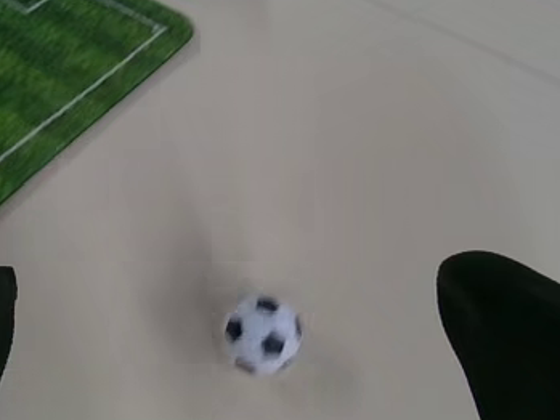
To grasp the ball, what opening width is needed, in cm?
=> Roughly 2 centimetres
